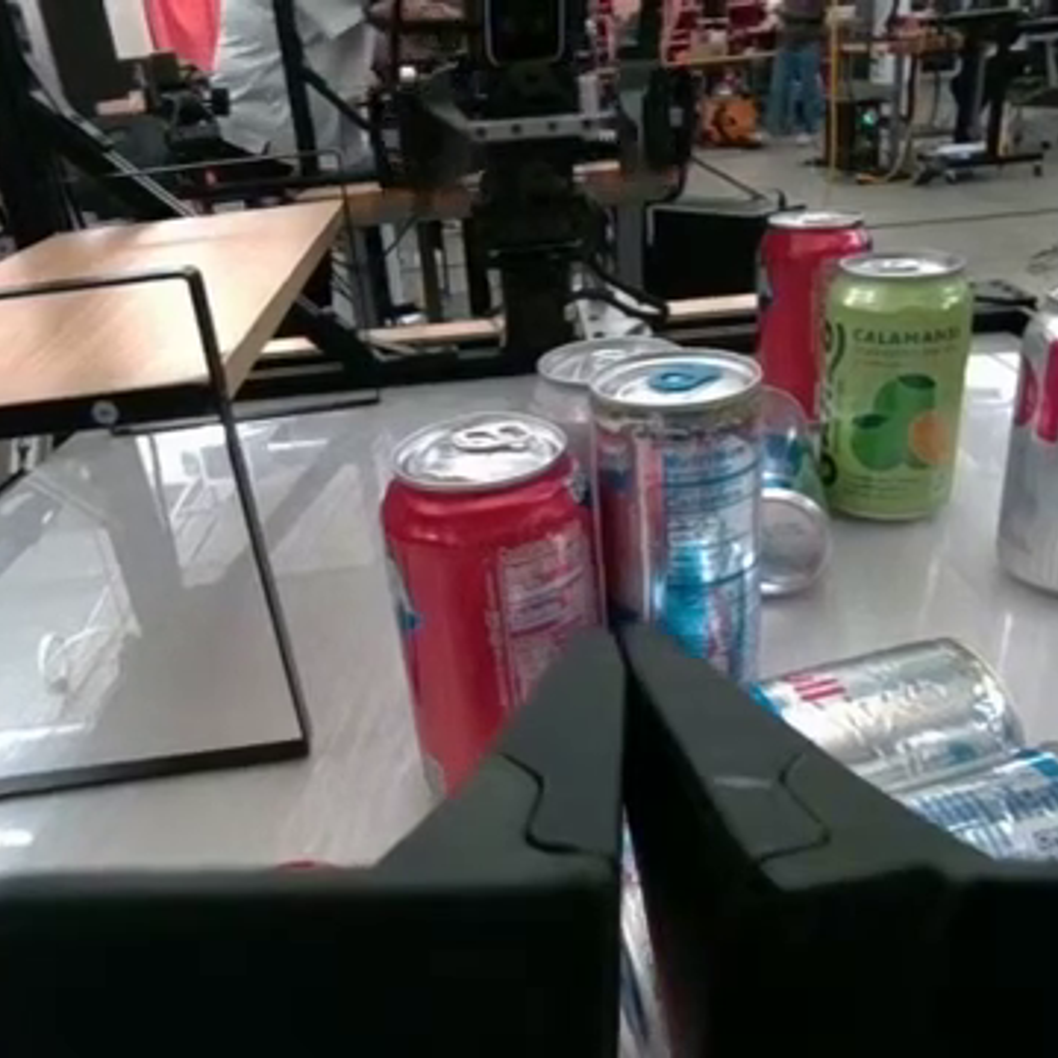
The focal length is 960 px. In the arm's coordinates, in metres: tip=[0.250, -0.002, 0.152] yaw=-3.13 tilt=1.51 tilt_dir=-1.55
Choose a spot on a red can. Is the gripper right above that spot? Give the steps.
Red can: pixel (489, 601)
Spot straight below the gripper: below the image
Offset right in the image ≈ -0.027 m
Offset up in the image ≈ 0.146 m
Image right, in the arm's axes = (cos(yaw), sin(yaw)) = (cos(-3.13), sin(-3.13)) = (-1.000, -0.012)
Image up, in the arm's axes = (-sin(yaw), cos(yaw)) = (0.012, -1.000)
Move = offset right × image right + offset up × image up = -0.027 × (-1.000, -0.012) + 0.146 × (0.012, -1.000) = (0.029, -0.146) m
Goal = tip + move = (0.250, -0.002) + (0.029, -0.146) = (0.279, -0.148) m
Distance to move = √(0.029² + (-0.146)²) = 0.149 m
Lined up (within 0.02 m)? 0.149 ≥ 0.02, so no
